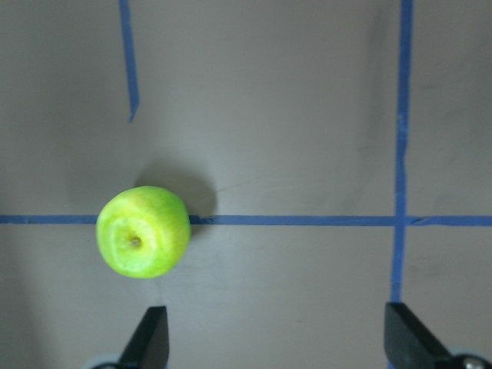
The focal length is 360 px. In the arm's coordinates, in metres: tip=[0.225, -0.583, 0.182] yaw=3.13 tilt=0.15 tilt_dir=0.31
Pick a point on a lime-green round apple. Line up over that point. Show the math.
Lime-green round apple: at (142, 227)
Going straight down, the gripper lands at: (287, 214)
Error right in the picture ≈ -0.119 m
Error up in the picture ≈ 0.003 m
Picture right, in the arm's axes = (cos(yaw), sin(yaw)) = (cos(3.13), sin(3.13)) = (-1.000, 0.012)
Picture up, in the arm's axes = (-sin(yaw), cos(yaw)) = (-0.012, -1.000)
Move = error right × picture right + error up × picture up = -0.119 × (-1.000, 0.012) + 0.003 × (-0.012, -1.000) = (0.119, -0.004) m
Target = tip + move = (0.225, -0.583) + (0.119, -0.004) = (0.344, -0.587) m
Length of the move = √(0.119² + (-0.004)²) = 0.119 m
Lined up before moving (within 0.02 m)? 0.119 ≥ 0.02, so no
